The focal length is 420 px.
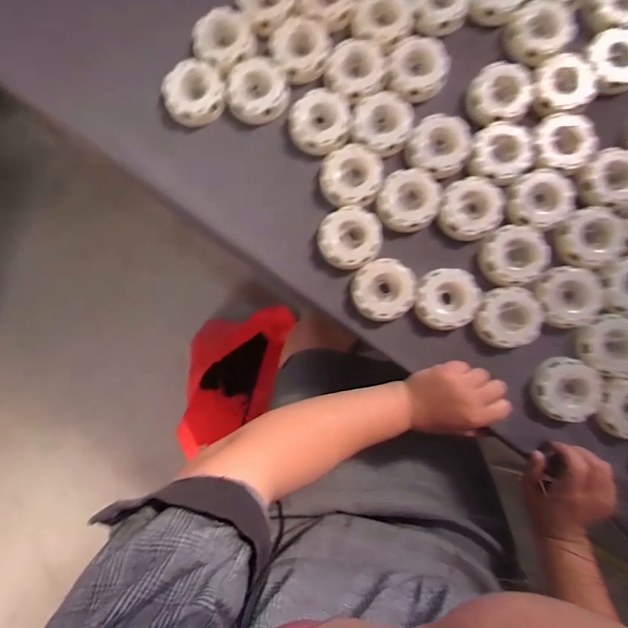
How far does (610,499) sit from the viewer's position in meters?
0.42

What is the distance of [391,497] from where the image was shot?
1.723 feet

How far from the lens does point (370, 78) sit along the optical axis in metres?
0.47

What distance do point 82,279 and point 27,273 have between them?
132 mm

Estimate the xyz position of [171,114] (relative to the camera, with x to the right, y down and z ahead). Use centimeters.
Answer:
(-16.2, -22.6, 47.9)

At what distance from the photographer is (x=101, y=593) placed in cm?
21.9

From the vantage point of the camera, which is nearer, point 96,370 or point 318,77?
point 318,77

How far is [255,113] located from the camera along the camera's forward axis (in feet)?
1.54

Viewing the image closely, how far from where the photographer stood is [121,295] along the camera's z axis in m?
1.20

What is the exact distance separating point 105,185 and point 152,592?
1102 millimetres

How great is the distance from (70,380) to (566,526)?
1220 mm

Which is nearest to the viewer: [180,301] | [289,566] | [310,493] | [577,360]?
[289,566]

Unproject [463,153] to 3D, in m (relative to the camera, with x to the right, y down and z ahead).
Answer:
(0.165, -0.178, 0.466)

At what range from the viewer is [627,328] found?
45.3cm

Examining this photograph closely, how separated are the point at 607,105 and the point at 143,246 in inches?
41.80

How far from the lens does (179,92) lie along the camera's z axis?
0.47m

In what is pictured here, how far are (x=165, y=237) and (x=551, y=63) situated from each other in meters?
0.96

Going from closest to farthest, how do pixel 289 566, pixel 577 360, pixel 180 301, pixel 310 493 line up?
pixel 289 566 < pixel 577 360 < pixel 310 493 < pixel 180 301

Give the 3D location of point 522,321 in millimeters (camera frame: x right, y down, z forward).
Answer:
(227, 8, 458)

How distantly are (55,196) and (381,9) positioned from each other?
3.809 feet

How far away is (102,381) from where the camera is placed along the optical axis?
1.22 metres

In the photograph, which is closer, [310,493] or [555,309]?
[555,309]

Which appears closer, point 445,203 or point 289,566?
point 289,566
